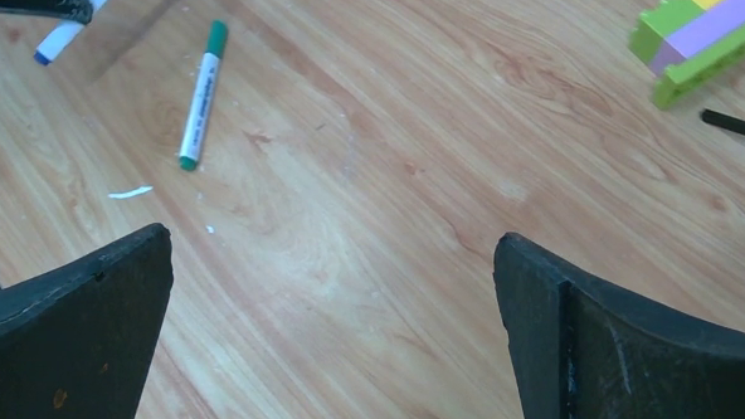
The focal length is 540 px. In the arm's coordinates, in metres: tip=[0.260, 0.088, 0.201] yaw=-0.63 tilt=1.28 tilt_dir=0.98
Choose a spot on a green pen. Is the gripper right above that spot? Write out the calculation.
Green pen: pixel (219, 32)
Where the gripper would land: (388, 330)
Error right in the image ≈ -0.126 m
Error up in the image ≈ 0.227 m
Image right, in the arm's axes = (cos(yaw), sin(yaw)) = (cos(-0.63), sin(-0.63)) = (0.808, -0.589)
Image up, in the arm's axes = (-sin(yaw), cos(yaw)) = (0.589, 0.808)
Move = error right × image right + error up × image up = -0.126 × (0.808, -0.589) + 0.227 × (0.589, 0.808) = (0.032, 0.258) m
New position = tip + move = (0.260, 0.088) + (0.032, 0.258) = (0.292, 0.346) m
Distance to move = √(0.032² + 0.258²) = 0.260 m
Lined up (within 0.02 m)? 0.260 ≥ 0.02, so no
